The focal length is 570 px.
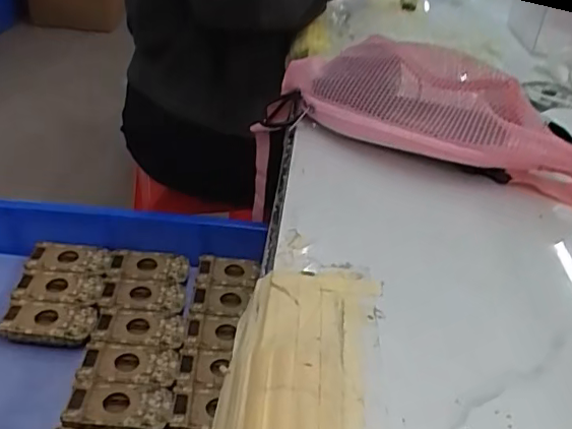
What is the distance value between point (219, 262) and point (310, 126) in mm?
230

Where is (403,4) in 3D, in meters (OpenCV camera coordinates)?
(0.212, -0.378, 1.035)

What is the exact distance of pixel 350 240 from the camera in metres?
0.43

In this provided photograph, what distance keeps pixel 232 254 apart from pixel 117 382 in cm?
22.3

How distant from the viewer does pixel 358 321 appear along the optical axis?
356 mm

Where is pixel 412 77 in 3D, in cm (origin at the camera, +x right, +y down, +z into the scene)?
(12.9, -13.8, 58.2)

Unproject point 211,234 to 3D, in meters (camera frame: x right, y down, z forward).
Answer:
(-0.092, 0.025, 0.710)

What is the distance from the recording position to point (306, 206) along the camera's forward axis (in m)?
0.46

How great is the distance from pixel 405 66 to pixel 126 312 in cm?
40.2

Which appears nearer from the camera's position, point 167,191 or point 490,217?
point 490,217

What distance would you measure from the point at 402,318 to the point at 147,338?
0.33m

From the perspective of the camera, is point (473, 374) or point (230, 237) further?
point (230, 237)

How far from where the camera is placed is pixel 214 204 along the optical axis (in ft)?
3.41

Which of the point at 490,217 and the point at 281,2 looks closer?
the point at 490,217

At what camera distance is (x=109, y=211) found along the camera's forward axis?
0.70 metres

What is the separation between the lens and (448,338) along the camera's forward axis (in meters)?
0.35

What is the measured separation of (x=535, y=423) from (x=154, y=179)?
0.81 meters

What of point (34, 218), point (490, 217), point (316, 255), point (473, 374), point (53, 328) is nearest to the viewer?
point (473, 374)

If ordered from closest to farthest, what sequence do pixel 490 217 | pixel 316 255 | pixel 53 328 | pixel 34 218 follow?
pixel 316 255
pixel 490 217
pixel 53 328
pixel 34 218

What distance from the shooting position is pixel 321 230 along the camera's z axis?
43.6cm

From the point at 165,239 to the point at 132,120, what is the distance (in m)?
0.31

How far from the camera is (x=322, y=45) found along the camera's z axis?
2.692 ft

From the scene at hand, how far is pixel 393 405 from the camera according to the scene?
0.31 meters
